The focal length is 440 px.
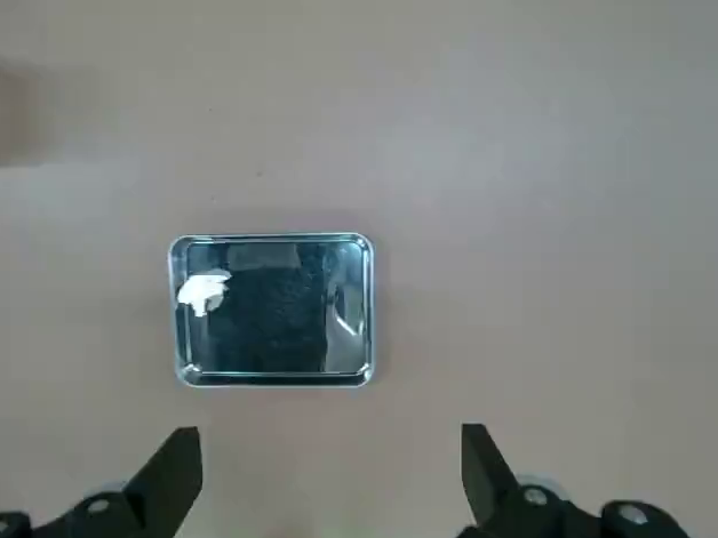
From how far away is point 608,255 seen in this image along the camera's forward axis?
0.56 metres

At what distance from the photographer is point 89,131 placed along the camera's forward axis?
1.888 ft

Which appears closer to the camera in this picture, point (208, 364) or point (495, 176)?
point (495, 176)

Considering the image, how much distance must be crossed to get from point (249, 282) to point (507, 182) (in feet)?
1.17

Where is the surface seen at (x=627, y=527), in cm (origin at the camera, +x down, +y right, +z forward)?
(5.0, 5.2, 8.4)

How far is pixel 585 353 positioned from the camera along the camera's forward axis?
58.1 centimetres

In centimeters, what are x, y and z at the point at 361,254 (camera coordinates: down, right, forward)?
(-1.9, 0.4, 57.5)

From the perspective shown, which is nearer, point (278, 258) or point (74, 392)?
point (278, 258)

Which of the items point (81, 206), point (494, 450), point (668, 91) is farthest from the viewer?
point (81, 206)

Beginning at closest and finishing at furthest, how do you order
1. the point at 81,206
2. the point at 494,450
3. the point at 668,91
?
the point at 494,450, the point at 668,91, the point at 81,206

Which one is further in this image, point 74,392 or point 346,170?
point 74,392

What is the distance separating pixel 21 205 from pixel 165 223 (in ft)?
0.65

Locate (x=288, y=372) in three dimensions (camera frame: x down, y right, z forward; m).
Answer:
(0.141, -0.095, 0.598)

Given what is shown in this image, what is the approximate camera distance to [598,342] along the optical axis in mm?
578

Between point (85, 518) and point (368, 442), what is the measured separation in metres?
0.55

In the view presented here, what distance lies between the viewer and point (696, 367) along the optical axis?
57.6cm

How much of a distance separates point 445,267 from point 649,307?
27.1cm

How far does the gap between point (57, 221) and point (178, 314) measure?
205mm

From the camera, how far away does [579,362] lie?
1.911 ft

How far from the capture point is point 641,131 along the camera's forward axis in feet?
1.79

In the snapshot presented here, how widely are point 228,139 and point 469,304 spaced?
379 mm

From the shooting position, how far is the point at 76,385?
61.7 cm

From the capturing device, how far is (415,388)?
0.60 meters
